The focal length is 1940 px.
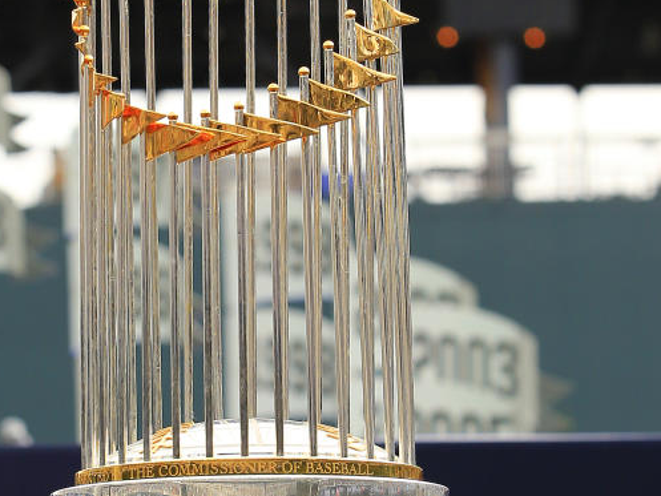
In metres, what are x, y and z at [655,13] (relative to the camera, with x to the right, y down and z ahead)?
(3.77, -2.72, 22.71)

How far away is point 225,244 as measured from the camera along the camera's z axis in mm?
11376

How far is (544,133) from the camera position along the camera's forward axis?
14439mm

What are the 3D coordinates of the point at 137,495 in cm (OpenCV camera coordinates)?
(-26, 34, 262)

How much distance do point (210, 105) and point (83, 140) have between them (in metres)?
0.21

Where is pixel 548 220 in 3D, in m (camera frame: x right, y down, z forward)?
(1.60, -0.21, 14.38)

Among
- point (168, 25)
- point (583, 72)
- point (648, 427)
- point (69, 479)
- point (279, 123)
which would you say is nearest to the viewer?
point (279, 123)

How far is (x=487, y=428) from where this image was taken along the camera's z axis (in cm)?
913

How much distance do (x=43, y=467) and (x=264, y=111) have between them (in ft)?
18.3

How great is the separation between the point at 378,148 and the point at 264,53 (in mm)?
16953

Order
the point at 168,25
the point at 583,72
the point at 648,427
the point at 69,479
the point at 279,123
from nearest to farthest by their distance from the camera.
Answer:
the point at 279,123 < the point at 69,479 < the point at 648,427 < the point at 168,25 < the point at 583,72

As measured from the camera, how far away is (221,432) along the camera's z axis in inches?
108

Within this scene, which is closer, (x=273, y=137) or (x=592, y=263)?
(x=273, y=137)

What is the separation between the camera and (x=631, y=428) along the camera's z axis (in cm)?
1394

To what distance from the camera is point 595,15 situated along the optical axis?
22353 millimetres

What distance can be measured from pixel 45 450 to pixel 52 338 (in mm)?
9860

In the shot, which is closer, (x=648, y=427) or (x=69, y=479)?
(x=69, y=479)

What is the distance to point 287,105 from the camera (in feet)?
9.00

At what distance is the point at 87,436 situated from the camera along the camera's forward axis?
289 centimetres

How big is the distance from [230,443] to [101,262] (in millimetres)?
350

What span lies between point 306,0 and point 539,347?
544 cm

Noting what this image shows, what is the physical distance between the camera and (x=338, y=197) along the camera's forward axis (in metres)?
2.91

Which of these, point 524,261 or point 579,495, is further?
point 524,261
